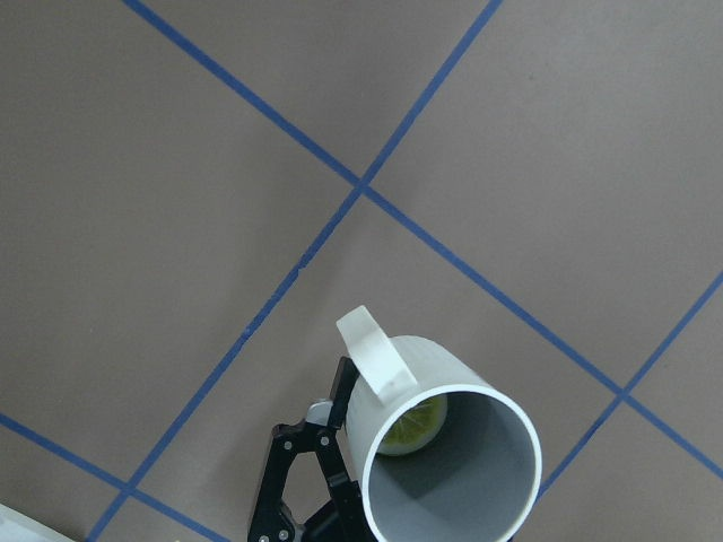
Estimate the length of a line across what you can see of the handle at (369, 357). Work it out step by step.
Physical size: about 2.0 cm
Endpoints: (356, 366), (391, 343)
Apparent size = sqrt((391 - 356)^2 + (366 - 343)^2) = 42 px
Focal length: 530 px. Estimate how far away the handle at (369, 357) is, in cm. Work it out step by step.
Distance from the camera = focal length * physical size / apparent size = 530 * 2.0 / 42 = 25.2 cm
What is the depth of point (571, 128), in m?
0.54
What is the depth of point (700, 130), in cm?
56.2
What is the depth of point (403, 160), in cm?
52.3
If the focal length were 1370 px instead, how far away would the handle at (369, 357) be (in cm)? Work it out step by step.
Distance from the camera = focal length * physical size / apparent size = 1370 * 2.0 / 42 = 65.2 cm
